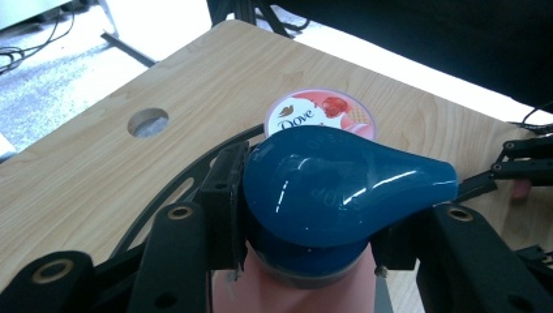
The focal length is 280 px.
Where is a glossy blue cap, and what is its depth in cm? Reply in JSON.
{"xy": [333, 185], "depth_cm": 7.4}
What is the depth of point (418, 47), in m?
1.078
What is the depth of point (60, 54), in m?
1.452
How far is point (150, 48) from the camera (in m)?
1.443
